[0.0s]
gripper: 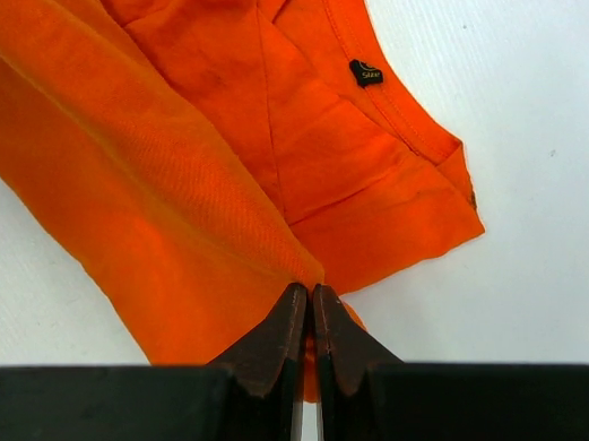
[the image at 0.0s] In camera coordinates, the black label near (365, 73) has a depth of 273 mm.
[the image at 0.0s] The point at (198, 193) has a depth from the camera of 174 mm.
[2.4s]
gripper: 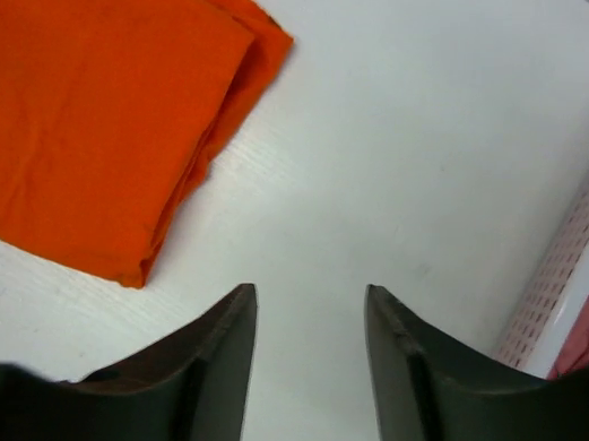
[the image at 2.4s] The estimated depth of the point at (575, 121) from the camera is 325 mm.
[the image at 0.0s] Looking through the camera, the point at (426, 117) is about 281 mm away.
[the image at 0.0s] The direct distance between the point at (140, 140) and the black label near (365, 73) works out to 155 mm.
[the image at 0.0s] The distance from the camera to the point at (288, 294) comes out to 130 mm.
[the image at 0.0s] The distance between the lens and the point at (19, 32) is 155 mm.
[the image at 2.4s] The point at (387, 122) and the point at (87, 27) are 216 mm apart.
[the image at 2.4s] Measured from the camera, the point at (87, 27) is 305 mm away.
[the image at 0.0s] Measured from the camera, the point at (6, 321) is 296 mm away.
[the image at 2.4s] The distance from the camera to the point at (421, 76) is 322 mm.
